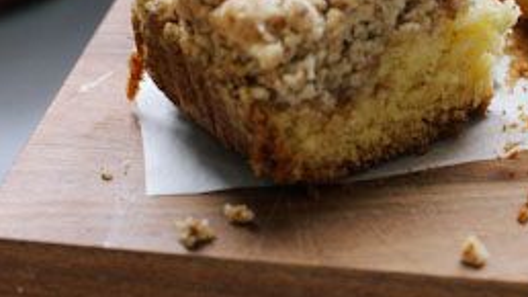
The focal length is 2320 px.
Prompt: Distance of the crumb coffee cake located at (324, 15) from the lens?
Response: about 52.8 centimeters

